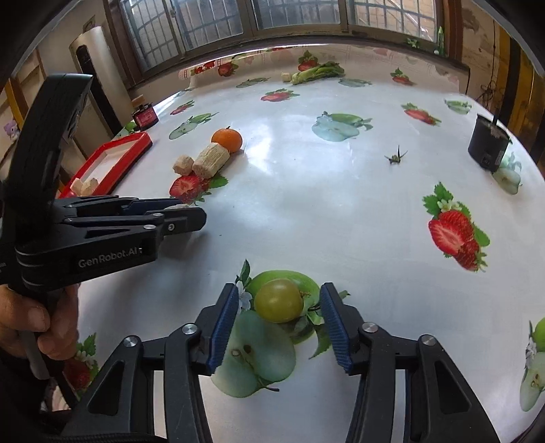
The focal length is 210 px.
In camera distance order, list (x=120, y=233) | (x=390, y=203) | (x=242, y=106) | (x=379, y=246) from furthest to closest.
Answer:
(x=242, y=106), (x=390, y=203), (x=379, y=246), (x=120, y=233)

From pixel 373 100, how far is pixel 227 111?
267mm

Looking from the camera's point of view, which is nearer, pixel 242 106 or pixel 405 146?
pixel 405 146

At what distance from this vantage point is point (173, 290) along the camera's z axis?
0.142 meters

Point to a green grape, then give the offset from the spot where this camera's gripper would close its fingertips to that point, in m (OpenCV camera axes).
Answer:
(278,301), offset (-0.001, -0.001, -0.021)

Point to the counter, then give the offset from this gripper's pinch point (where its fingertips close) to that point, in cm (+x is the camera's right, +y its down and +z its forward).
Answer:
(341, 211), offset (4.9, -5.5, 3.1)

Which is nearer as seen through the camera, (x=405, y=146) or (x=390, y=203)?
(x=390, y=203)

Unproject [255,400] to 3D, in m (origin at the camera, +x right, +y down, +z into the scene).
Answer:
(-0.013, 0.096, 0.093)

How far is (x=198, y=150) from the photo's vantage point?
256 millimetres

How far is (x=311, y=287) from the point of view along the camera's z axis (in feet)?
0.426

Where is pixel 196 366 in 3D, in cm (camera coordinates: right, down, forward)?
(-3.0, 4.8, 6.2)

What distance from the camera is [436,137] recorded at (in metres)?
0.210

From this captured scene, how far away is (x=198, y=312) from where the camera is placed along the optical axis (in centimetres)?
12.9

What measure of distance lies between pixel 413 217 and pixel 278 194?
118mm

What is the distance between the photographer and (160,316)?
0.428 ft

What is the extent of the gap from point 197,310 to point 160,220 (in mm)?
65

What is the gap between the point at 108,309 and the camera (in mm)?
137

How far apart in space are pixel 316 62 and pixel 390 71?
0.704 feet

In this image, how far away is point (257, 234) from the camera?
160 millimetres
